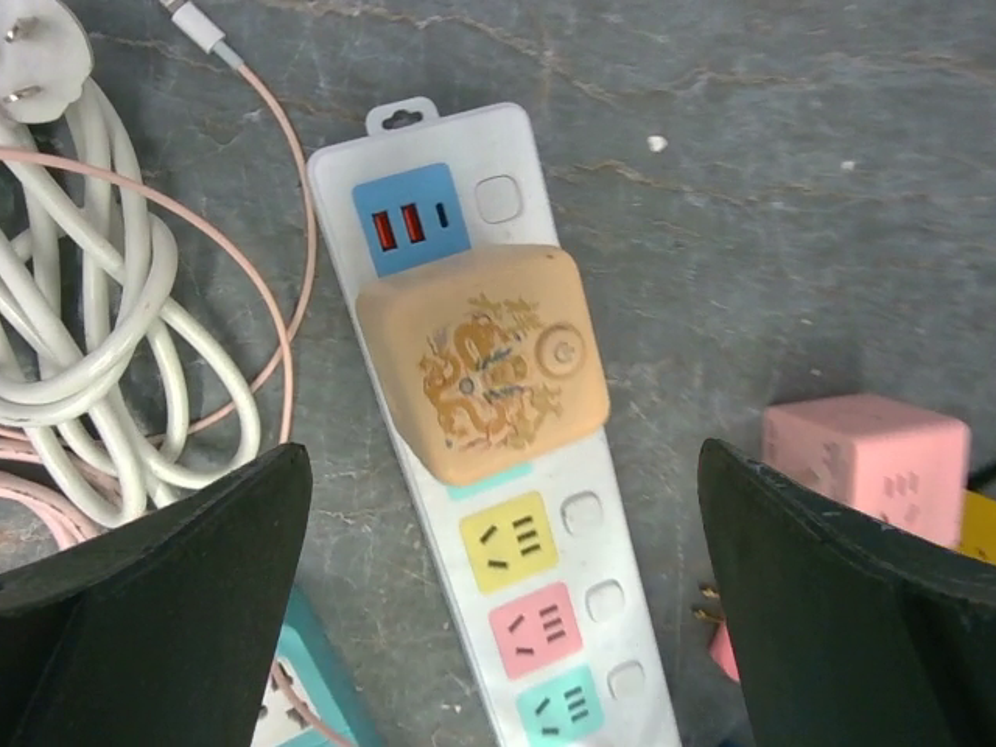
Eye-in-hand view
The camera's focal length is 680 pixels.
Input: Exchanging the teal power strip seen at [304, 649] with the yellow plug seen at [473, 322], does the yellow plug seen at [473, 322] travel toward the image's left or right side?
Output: left
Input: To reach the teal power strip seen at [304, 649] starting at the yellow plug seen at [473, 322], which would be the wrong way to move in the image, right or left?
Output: right
